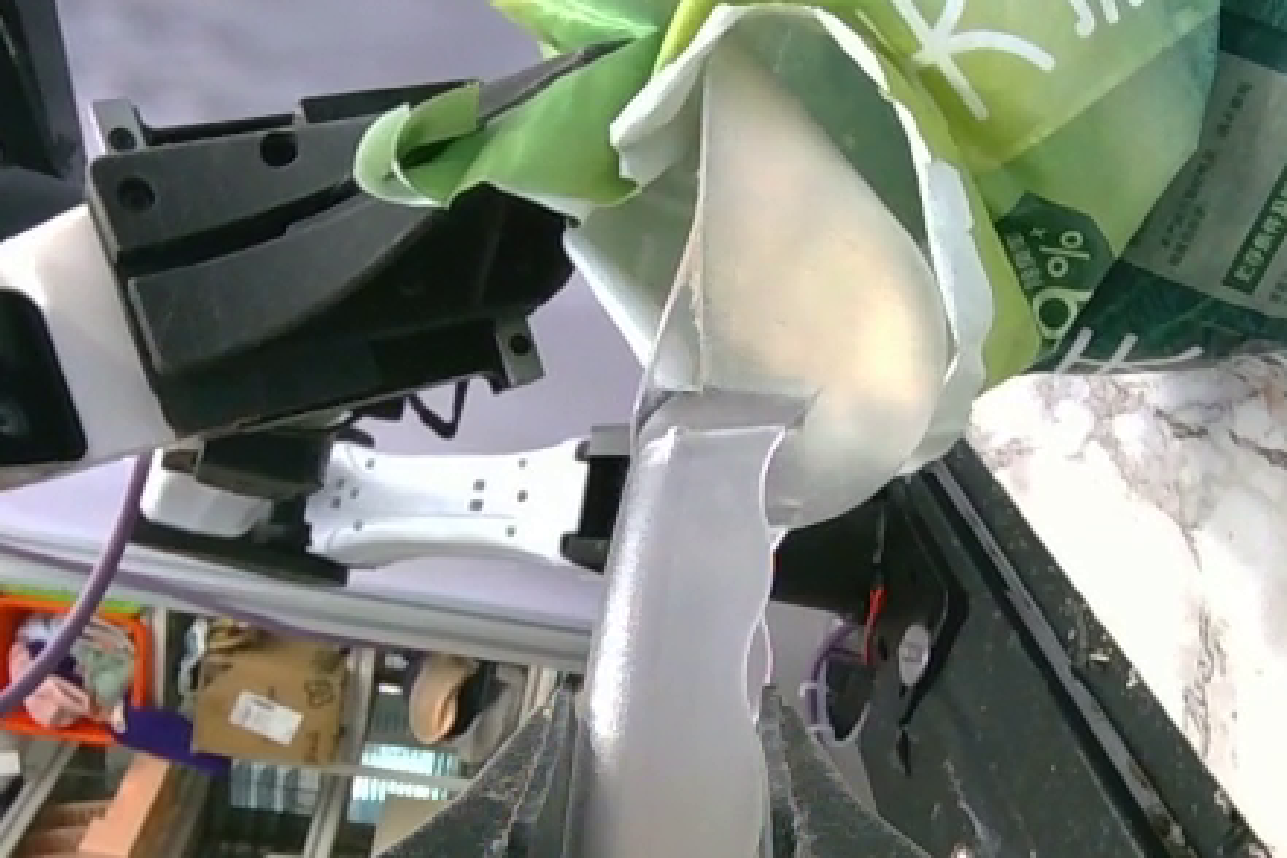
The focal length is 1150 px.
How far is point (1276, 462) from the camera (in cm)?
30.4
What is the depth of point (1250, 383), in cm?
32.1
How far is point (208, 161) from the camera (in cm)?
24.9
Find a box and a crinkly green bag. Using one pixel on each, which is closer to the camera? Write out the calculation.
Box: at (267, 704), depth ≈ 243.8 cm
Crinkly green bag: at (1014, 10), depth ≈ 20.7 cm
Depths: 20.7 < 243.8
Closer: crinkly green bag
